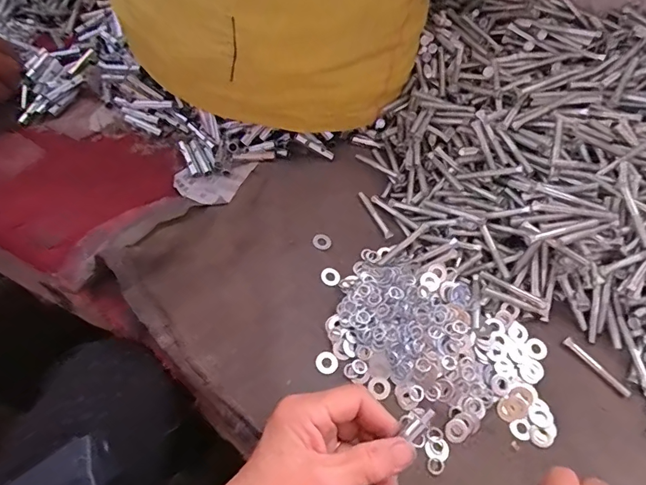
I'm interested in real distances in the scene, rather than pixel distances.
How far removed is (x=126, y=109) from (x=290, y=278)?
273 millimetres

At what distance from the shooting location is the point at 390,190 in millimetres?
439

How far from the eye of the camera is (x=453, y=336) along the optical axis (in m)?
0.34

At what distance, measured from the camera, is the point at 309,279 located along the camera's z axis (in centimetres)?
37.7

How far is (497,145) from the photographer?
16.45 inches

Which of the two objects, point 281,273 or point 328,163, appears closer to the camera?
point 281,273

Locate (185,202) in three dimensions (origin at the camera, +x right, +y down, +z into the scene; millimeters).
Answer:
(-131, -38, 415)

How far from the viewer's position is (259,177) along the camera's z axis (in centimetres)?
44.0

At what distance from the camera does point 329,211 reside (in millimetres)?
418

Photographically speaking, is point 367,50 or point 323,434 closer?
point 323,434

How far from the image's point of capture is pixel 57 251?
389mm

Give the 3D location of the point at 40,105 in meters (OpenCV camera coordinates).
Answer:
(-0.307, -0.149, 0.474)

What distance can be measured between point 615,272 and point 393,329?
195 mm

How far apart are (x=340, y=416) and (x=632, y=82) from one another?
0.41m

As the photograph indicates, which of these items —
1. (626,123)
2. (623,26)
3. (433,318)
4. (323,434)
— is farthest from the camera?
(623,26)

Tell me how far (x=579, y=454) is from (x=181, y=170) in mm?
419

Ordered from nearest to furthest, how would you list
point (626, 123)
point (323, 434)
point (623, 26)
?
point (323, 434)
point (626, 123)
point (623, 26)

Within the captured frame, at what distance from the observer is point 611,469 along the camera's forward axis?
12.26 inches

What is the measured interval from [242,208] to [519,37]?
345 millimetres

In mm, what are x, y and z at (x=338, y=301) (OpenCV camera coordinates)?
(13, 50, 368)

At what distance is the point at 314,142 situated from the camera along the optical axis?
0.45 m

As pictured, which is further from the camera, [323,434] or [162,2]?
[162,2]

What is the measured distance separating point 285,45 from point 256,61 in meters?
0.03
